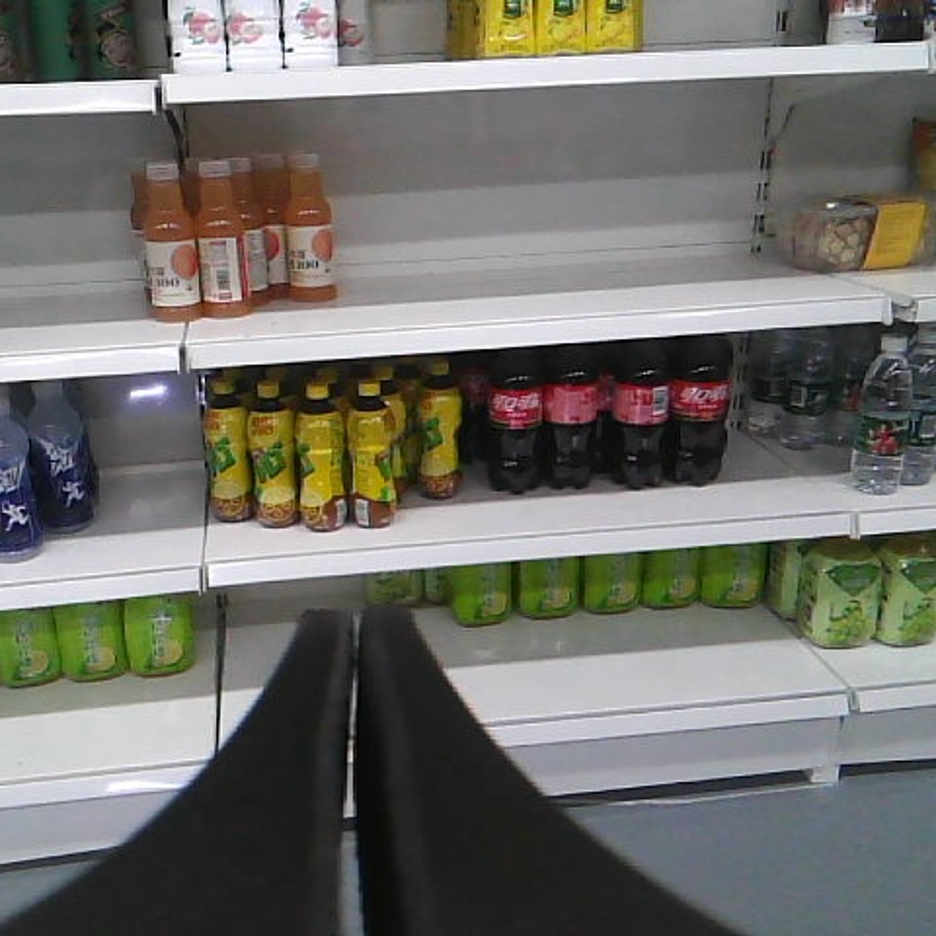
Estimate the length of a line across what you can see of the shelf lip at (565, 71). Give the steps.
Physical size ≈ 87.4 cm
Edge pixels: (163, 89), (928, 55)
Apparent size = √((928 − 163)² + (89 − 55)²) = 766 px
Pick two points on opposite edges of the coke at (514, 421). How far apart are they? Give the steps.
Physical size ≈ 7.3 cm
Edge pixels: (490, 421), (541, 421)
Apparent size = 541 − 490 = 51 px
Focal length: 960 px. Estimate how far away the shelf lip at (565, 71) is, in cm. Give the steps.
Distance from the camera = focal length × physical size / apparent size = 960 × 87.4 / 766 = 109.5 cm
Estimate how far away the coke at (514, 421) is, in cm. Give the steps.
Distance from the camera = focal length × physical size / apparent size = 960 × 7.3 / 51 = 137.4 cm
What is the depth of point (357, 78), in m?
1.05
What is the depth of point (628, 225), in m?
1.52
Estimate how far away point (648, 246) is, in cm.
153.0
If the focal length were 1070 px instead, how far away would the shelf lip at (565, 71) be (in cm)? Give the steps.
Distance from the camera = focal length × physical size / apparent size = 1070 × 87.4 / 766 = 122.1 cm
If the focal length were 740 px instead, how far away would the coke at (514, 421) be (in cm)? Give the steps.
Distance from the camera = focal length × physical size / apparent size = 740 × 7.3 / 51 = 105.9 cm
